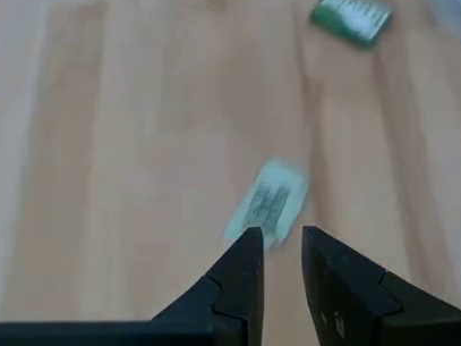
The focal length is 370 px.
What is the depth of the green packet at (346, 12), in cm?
25.7
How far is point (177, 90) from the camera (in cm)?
25.2
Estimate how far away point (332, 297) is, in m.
0.078
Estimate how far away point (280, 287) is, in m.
0.205
